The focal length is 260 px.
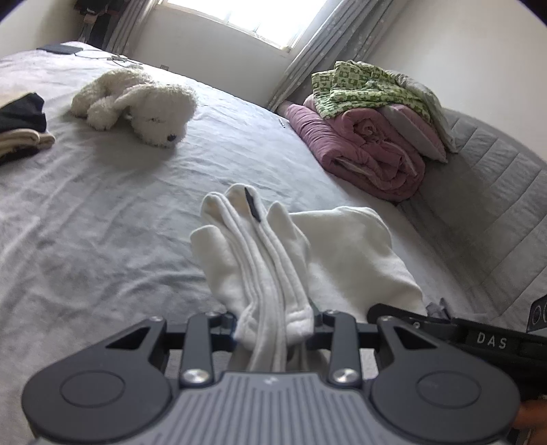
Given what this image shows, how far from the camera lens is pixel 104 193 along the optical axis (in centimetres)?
26.0

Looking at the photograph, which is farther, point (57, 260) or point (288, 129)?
point (288, 129)

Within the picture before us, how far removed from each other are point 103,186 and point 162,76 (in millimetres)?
972

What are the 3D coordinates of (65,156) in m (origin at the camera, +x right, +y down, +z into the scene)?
(-0.288, -0.119, 0.258)

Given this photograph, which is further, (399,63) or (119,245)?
(399,63)

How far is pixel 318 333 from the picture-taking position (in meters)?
0.105

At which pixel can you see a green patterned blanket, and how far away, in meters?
[369, 86], 0.886 meters

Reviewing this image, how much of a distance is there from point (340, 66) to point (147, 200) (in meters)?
1.122

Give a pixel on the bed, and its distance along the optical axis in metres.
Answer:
[103,212], 0.240 metres

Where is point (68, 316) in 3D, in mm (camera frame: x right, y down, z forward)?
(-158, 58, 147)

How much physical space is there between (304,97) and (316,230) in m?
2.261

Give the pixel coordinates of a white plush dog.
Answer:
(137, 106)

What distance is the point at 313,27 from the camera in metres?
1.691

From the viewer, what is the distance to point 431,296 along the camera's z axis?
536mm

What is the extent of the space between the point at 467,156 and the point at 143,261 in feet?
4.188

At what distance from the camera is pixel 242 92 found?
6.672 feet

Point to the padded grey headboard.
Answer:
(496, 205)

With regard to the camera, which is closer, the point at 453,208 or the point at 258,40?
the point at 453,208

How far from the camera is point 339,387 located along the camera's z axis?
58mm

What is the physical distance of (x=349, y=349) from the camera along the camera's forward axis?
73 millimetres

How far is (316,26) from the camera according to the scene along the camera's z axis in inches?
66.00

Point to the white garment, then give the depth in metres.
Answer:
(260, 260), 0.131 metres
